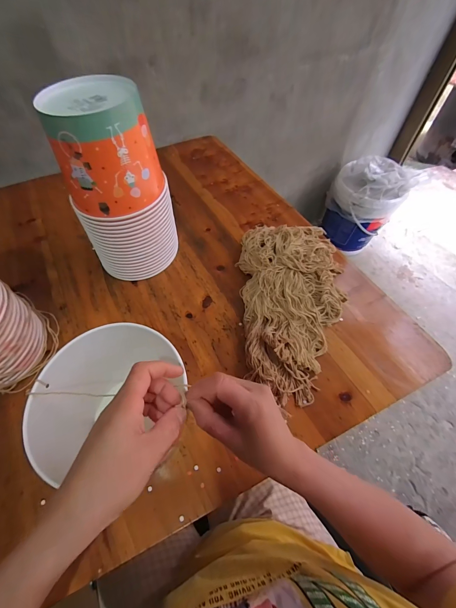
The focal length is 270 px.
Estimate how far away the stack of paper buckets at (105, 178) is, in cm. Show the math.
Edges: (76, 77), (152, 277)
Real size: about 35.3 cm
Size in the image = sqrt((152 - 76)^2 + (277 - 77)^2) = 214 px
Depth = focal length * real size / size in the image = 270 * 35.3 / 214 = 44.5 cm
